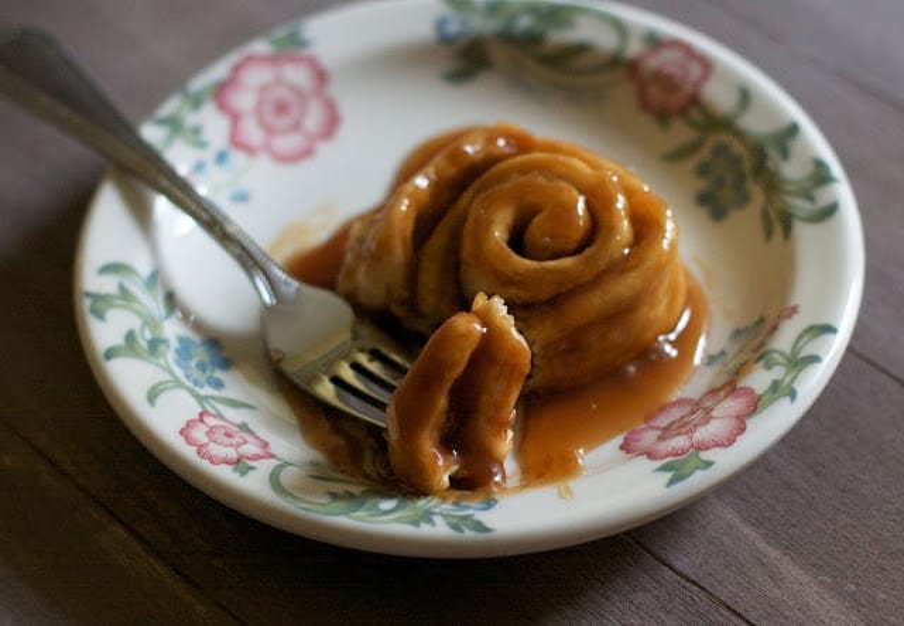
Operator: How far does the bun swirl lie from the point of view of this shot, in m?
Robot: 0.386 meters
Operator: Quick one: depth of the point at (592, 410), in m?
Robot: 0.379 meters
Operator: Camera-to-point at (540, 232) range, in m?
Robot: 0.381 meters
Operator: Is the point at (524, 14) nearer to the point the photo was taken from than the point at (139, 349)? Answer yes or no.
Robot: no
